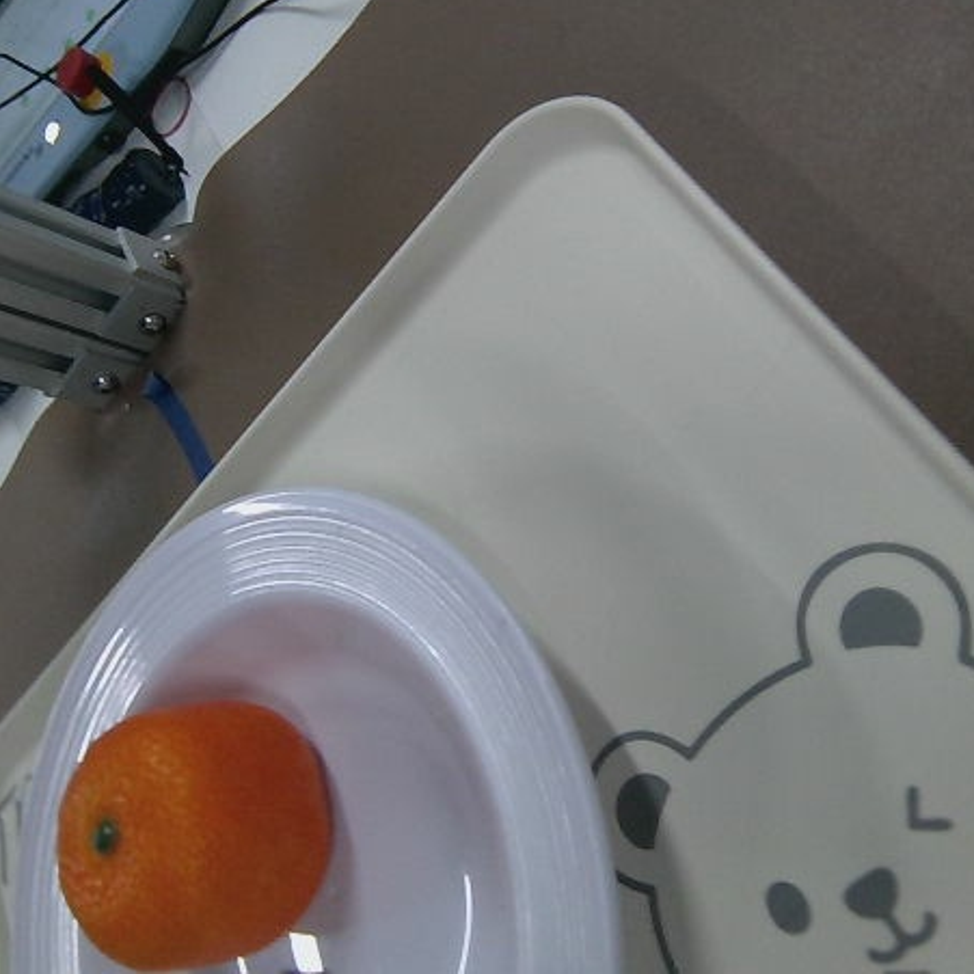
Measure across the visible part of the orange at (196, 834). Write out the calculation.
Actual size ~ 6.9 cm
Endpoints: (58, 854), (328, 817)
Size in the image = sqrt((328 - 58)**2 + (854 - 817)**2) = 273 px
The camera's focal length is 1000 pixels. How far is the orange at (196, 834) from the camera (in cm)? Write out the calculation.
Distance = focal length * actual size / size in the image = 1000 * 6.9 / 273 = 25.3 cm
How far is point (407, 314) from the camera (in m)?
0.31
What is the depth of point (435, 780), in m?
0.27
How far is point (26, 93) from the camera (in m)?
0.69
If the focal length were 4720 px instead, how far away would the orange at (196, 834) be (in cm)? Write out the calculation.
Distance = focal length * actual size / size in the image = 4720 * 6.9 / 273 = 119.3 cm
